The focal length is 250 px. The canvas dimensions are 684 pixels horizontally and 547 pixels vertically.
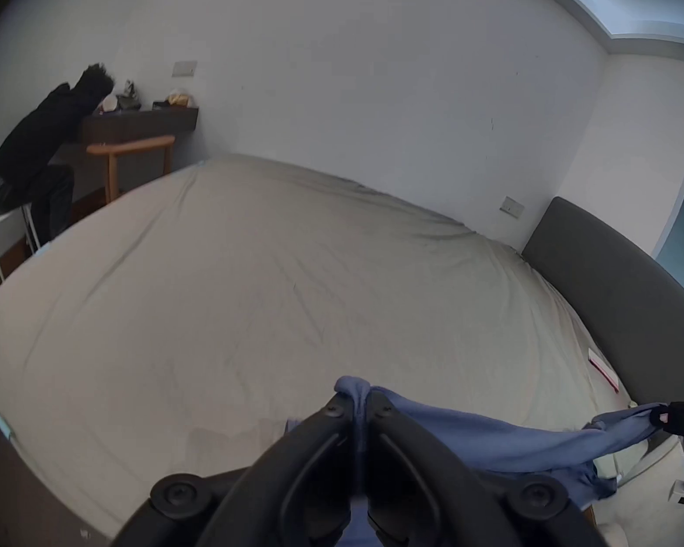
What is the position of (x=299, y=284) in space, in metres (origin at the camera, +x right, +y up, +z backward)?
(-0.085, -0.021, -0.490)

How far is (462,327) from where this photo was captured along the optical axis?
530 millimetres

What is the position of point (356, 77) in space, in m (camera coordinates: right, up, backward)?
(0.056, 0.999, -1.016)

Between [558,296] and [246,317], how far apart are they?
1443 millimetres

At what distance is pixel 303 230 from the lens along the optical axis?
68.2 cm

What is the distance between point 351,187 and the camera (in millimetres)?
1219

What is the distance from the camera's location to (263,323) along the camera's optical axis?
381 millimetres

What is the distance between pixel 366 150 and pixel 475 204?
0.724m

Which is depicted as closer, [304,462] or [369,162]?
[304,462]

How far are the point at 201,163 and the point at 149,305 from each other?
2.973ft

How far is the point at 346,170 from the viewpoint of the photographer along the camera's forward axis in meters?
1.297

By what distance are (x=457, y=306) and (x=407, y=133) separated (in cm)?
100.7

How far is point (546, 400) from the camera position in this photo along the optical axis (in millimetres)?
385

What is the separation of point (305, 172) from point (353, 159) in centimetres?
27.6

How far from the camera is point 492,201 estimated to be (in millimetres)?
1312

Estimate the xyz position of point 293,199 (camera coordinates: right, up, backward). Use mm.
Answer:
(-174, 263, -855)

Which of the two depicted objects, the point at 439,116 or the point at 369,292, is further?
the point at 439,116

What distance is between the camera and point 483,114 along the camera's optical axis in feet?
3.421

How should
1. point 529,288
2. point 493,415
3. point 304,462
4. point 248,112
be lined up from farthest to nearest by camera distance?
point 248,112, point 529,288, point 493,415, point 304,462

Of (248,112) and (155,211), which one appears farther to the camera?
(248,112)

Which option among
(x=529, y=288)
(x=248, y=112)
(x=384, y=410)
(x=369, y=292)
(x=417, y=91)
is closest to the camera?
(x=384, y=410)

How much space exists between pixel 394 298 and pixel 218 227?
0.457 meters

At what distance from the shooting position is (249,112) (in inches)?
44.38
